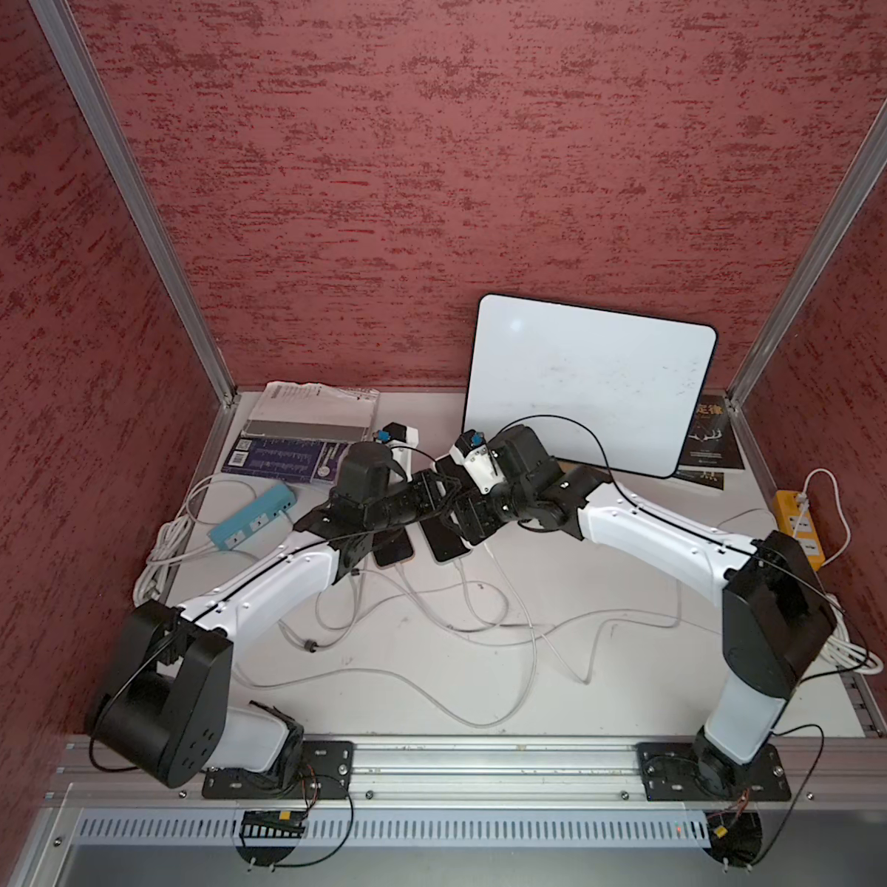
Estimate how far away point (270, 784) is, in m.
0.678
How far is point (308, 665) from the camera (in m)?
0.846
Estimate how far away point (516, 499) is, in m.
0.723
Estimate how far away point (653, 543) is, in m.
0.549
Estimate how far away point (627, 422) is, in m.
0.978
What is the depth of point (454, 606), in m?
0.912
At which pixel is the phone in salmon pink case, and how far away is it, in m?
(388, 554), 0.964 m
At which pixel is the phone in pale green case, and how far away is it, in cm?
(452, 545), 82.2 cm
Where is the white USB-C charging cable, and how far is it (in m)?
(536, 656), 0.815 m
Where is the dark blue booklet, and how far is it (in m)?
(279, 460), 1.076 m
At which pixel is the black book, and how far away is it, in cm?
(710, 441), 111.8 cm
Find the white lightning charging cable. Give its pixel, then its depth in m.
(586, 675), 0.846 m
